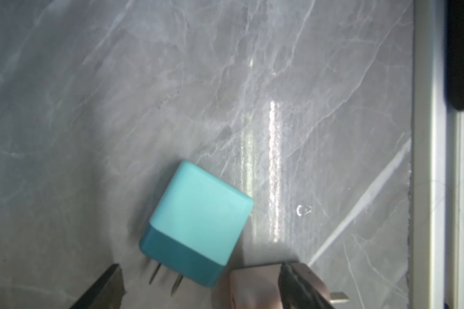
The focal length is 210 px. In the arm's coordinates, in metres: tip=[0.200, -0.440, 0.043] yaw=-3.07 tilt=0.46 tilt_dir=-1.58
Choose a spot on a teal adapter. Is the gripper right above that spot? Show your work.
Teal adapter: at (197, 223)
Spot straight below the gripper: (202, 272)
Offset right in the picture ≈ -0.001 m
Offset up in the picture ≈ 0.021 m
Picture right, in the arm's axes = (cos(yaw), sin(yaw)) = (cos(-3.07), sin(-3.07)) = (-0.997, -0.072)
Picture up, in the arm's axes = (-sin(yaw), cos(yaw)) = (0.072, -0.997)
Move = offset right × picture right + offset up × picture up = -0.001 × (-0.997, -0.072) + 0.021 × (0.072, -0.997) = (0.003, -0.021) m
Goal = tip + move = (0.200, -0.440) + (0.003, -0.021) = (0.203, -0.461) m
Distance to move = √(0.003² + (-0.021)²) = 0.021 m
Lined up (within 0.02 m)? 0.021 ≥ 0.02, so no
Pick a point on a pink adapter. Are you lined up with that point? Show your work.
Pink adapter: at (255, 299)
Spot straight below the gripper: (202, 272)
Offset right in the picture ≈ 0.026 m
Offset up in the picture ≈ -0.014 m
Picture right, in the arm's axes = (cos(yaw), sin(yaw)) = (cos(-3.07), sin(-3.07)) = (-0.997, -0.072)
Picture up, in the arm's axes = (-sin(yaw), cos(yaw)) = (0.072, -0.997)
Move = offset right × picture right + offset up × picture up = 0.026 × (-0.997, -0.072) + (-0.014) × (0.072, -0.997) = (-0.027, 0.012) m
Goal = tip + move = (0.200, -0.440) + (-0.027, 0.012) = (0.173, -0.428) m
Distance to move = √((-0.027)² + 0.012²) = 0.030 m
Lined up (within 0.02 m)? 0.030 ≥ 0.02, so no
